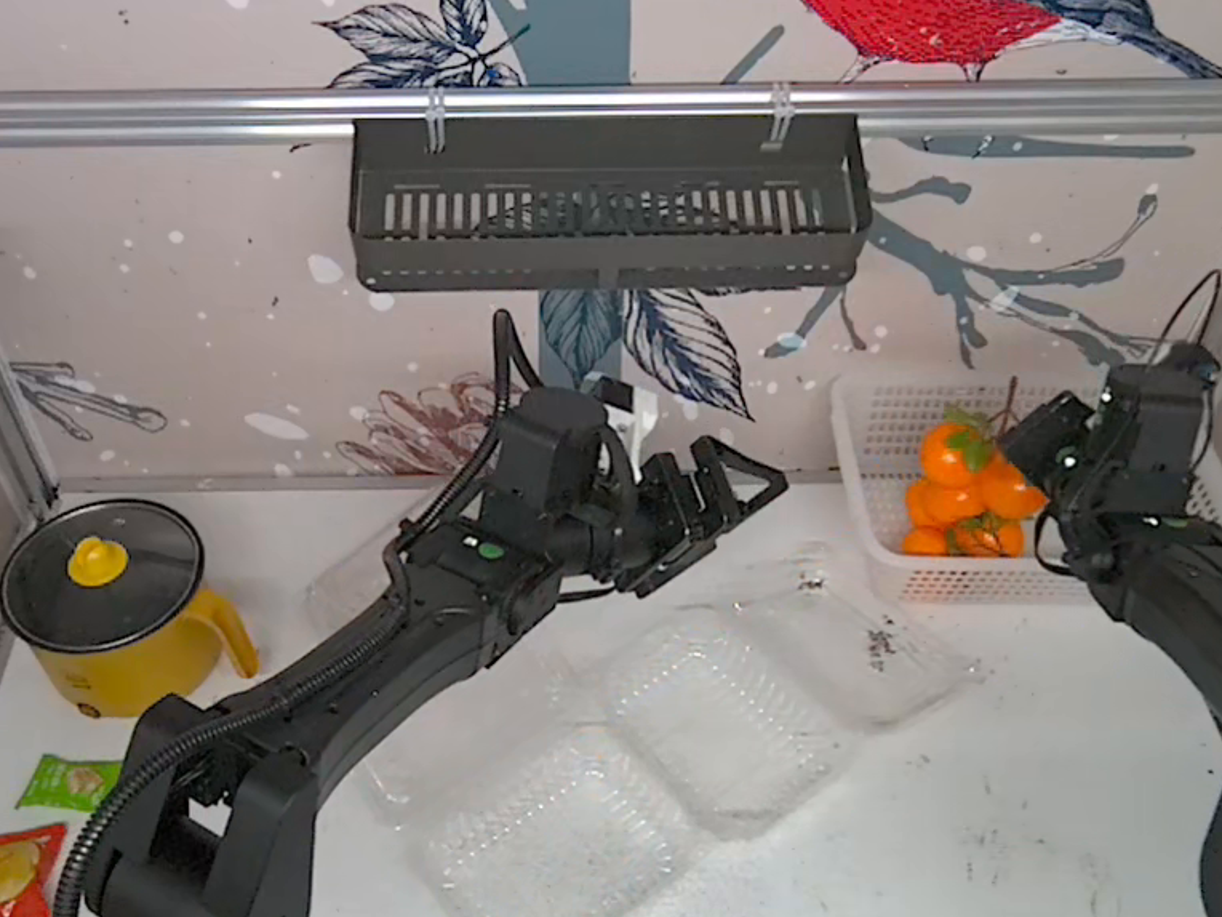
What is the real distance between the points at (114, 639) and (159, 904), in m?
0.456
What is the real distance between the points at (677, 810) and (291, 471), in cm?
59.0
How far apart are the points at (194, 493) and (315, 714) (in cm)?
74.3
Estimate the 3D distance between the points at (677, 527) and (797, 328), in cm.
46.3
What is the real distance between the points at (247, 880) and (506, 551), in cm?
26.8
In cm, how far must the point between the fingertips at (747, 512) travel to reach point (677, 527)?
10.8
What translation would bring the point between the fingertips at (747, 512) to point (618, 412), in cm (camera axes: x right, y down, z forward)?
-9.8, -7.1, -2.5
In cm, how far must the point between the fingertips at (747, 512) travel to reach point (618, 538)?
13.7
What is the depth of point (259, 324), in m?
1.131
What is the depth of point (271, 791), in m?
0.519
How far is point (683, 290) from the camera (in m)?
1.120
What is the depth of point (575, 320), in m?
1.143
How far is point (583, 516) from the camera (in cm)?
76.3
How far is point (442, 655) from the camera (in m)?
0.643
